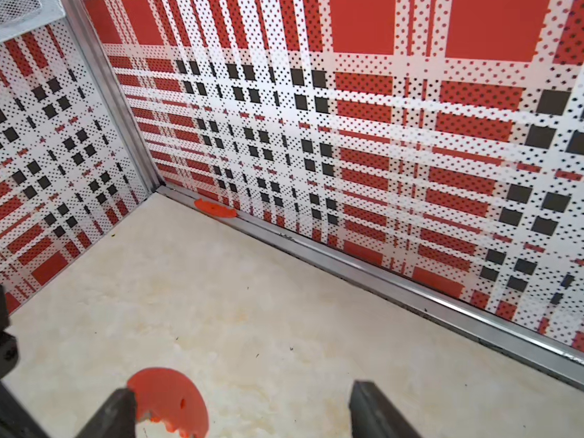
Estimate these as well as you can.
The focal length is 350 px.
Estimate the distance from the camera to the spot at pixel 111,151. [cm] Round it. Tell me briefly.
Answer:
The depth of the spot at pixel 111,151 is 73 centimeters.
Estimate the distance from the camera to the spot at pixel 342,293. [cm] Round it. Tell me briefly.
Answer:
The depth of the spot at pixel 342,293 is 54 centimeters.
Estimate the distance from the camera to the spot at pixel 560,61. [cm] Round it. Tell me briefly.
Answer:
The depth of the spot at pixel 560,61 is 31 centimeters.
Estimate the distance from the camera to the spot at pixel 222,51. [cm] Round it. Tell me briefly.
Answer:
The depth of the spot at pixel 222,51 is 49 centimeters.
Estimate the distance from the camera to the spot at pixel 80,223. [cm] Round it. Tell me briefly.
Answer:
The depth of the spot at pixel 80,223 is 71 centimeters.
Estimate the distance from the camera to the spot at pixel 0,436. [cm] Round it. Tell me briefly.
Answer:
The depth of the spot at pixel 0,436 is 11 centimeters.
